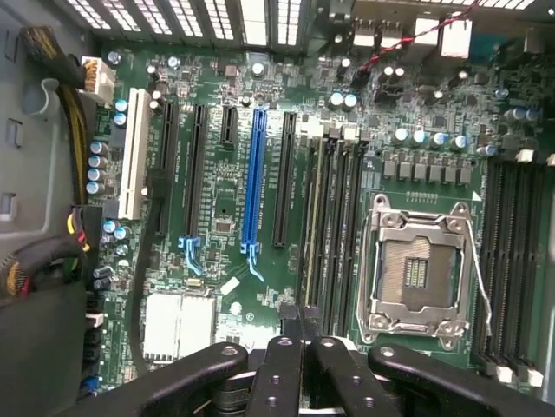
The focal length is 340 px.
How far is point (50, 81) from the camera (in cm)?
19.2
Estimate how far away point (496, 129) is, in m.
0.24
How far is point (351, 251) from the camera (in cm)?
23.5
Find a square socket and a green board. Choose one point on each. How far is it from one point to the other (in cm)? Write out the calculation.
Square socket: at (421, 269), depth ≈ 23.6 cm
Green board: at (222, 187), depth ≈ 23.8 cm
Difference in the image plane ≈ 14.9 cm
Depth difference = 23.8 - 23.6 = 0.2 cm
Straight-line distance = √(difference in the image plane² + depth difference²) = √(14.9² + 0.2²) = 14.9 cm
